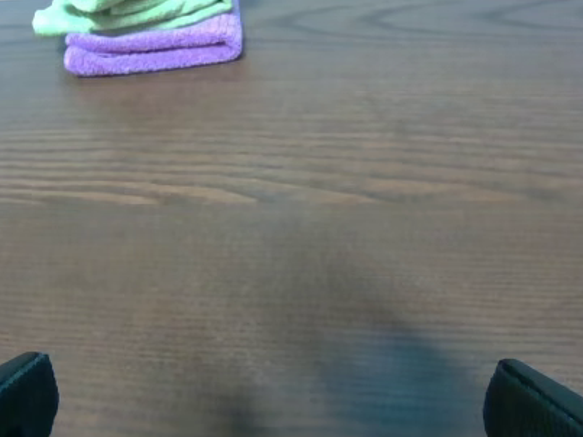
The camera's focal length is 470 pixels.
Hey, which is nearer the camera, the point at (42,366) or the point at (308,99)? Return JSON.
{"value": "point at (42,366)"}
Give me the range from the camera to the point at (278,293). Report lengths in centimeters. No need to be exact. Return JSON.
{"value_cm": 24}
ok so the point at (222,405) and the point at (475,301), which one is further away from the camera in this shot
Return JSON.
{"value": "point at (475,301)"}
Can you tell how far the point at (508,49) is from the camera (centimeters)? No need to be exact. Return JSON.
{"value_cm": 41}
